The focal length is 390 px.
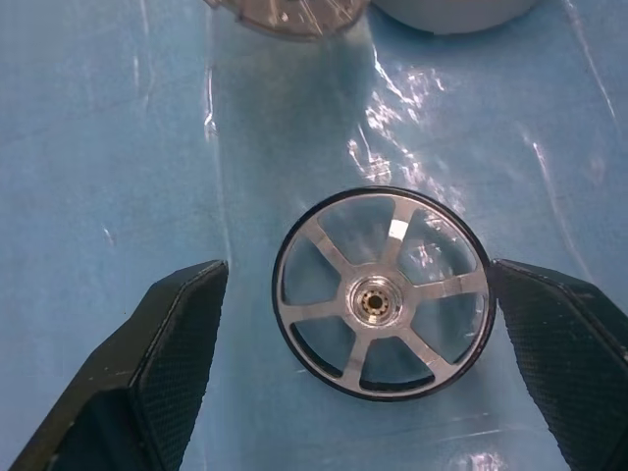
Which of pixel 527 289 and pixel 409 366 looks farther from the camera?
pixel 409 366

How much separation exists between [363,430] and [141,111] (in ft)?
0.630

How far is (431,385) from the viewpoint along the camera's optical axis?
0.133 metres

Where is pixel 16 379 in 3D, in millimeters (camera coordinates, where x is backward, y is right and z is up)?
(-202, -160, -75)

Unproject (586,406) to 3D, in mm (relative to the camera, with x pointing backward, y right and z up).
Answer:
(-67, 49, -30)

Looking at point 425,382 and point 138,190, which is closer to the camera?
point 425,382

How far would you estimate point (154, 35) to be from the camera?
0.685ft

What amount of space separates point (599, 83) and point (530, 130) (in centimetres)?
3.6

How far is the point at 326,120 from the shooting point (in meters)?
0.183

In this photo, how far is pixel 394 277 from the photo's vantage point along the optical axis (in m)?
0.140

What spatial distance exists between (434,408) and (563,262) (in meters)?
0.080

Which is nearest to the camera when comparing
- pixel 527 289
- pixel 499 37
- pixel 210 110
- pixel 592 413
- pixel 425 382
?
pixel 592 413

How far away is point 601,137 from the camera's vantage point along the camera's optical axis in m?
0.159

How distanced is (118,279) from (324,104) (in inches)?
5.40

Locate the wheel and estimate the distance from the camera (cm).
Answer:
[382,290], 14.1 cm

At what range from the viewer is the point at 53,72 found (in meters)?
0.221

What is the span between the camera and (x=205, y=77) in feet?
0.654

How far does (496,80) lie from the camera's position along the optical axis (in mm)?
169
